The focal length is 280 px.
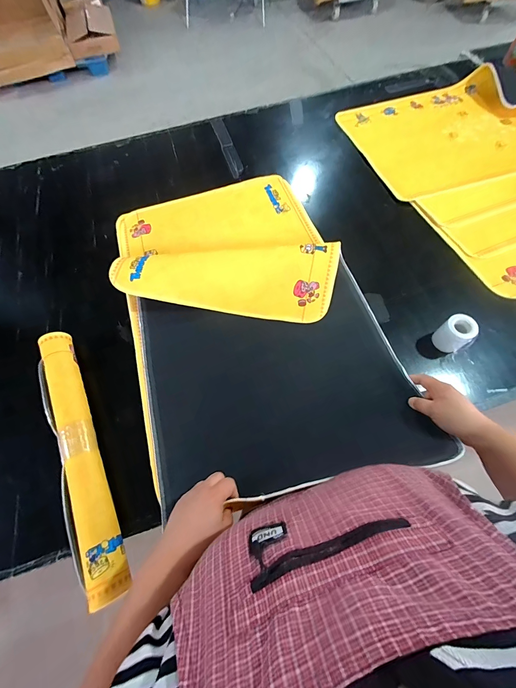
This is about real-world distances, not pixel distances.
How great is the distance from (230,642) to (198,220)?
0.826 m

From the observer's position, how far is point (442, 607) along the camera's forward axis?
0.174 m

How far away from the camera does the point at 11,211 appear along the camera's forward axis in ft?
2.921

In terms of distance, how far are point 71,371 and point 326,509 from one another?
550mm

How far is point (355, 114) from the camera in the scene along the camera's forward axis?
1035 mm

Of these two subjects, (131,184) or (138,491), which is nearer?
(138,491)

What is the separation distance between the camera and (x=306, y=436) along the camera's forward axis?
0.552m

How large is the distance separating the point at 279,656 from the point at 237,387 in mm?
418

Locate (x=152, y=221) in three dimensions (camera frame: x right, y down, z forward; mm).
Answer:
(-295, -344, 800)

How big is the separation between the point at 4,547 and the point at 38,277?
0.614m

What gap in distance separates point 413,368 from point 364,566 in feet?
1.559

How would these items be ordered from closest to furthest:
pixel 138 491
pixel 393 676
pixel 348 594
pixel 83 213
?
pixel 393 676 < pixel 348 594 < pixel 138 491 < pixel 83 213

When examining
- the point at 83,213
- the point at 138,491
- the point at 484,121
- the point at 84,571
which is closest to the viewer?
the point at 84,571

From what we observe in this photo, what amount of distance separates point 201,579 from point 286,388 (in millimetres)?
361

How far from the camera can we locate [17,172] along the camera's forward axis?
98.0 cm

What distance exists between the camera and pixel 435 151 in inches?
37.51

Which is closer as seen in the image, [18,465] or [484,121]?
[18,465]

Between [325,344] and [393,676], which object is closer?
[393,676]

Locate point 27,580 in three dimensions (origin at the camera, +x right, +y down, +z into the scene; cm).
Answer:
(-100.9, 103.6, 125.0)

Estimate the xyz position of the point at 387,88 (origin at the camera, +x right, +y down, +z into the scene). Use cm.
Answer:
(51.0, -100.7, 112.5)

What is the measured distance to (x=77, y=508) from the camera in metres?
0.472

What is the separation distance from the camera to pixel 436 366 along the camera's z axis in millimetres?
602

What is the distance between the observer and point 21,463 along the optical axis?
22.42 inches
